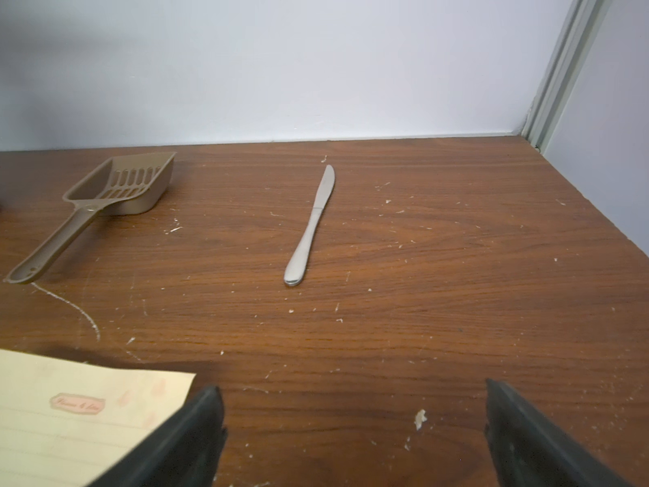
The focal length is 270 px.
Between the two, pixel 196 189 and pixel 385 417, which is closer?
pixel 385 417

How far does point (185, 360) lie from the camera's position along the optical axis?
8.33 inches

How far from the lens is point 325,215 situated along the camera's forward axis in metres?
0.337

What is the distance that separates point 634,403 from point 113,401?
0.354 m

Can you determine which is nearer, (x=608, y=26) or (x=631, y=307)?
(x=631, y=307)

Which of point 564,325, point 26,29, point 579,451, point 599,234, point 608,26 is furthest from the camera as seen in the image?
point 26,29

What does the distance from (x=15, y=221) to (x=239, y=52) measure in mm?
359

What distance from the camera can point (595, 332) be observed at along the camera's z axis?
0.209 metres

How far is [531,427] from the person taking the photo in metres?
0.068

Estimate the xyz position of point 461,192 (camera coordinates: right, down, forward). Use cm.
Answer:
(19.1, -6.6, 37.0)

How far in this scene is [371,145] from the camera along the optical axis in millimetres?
498

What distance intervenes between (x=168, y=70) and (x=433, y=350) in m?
0.529

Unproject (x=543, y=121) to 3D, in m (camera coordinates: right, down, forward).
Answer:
(0.376, -0.194, 0.450)

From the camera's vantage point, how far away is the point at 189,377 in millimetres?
204

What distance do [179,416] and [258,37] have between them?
18.85 inches

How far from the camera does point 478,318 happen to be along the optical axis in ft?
0.732

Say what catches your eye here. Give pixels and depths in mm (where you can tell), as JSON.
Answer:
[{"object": "metal knife", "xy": [312, 224], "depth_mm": 316}, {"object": "brown slotted scoop", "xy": [112, 197]}, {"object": "paper", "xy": [49, 421], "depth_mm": 188}]

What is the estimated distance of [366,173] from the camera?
1.378 feet
